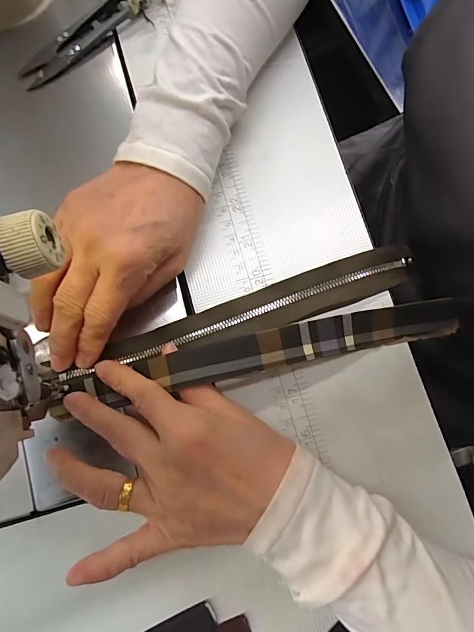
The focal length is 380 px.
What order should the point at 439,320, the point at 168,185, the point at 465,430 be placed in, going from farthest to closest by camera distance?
the point at 465,430, the point at 439,320, the point at 168,185

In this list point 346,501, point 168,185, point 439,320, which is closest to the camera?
point 346,501

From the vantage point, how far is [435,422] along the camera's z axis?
22.3 centimetres

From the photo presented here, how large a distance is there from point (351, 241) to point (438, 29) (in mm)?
112

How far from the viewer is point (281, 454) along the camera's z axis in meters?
0.19

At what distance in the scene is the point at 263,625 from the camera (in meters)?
0.21

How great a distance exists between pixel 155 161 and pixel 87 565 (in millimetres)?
202

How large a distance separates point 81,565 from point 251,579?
9.7cm

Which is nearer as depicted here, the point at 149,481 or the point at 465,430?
the point at 149,481

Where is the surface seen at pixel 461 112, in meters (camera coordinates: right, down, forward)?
(0.111, -0.101, 0.189)

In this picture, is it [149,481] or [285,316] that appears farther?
[285,316]

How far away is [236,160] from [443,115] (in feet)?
0.40

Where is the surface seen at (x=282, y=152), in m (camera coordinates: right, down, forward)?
(0.030, -0.110, 0.257)

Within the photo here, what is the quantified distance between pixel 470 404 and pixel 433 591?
26.6 cm

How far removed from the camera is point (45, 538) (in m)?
0.22

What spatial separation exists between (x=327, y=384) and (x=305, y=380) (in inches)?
0.53

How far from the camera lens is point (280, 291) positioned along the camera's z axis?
9.33 inches

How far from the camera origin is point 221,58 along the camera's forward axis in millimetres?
216

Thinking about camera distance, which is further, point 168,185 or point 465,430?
point 465,430

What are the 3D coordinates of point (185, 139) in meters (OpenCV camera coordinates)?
(-0.029, -0.097, 0.212)

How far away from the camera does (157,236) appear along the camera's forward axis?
201mm

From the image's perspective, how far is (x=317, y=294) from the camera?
0.23 m

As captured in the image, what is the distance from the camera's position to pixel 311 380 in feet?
0.76
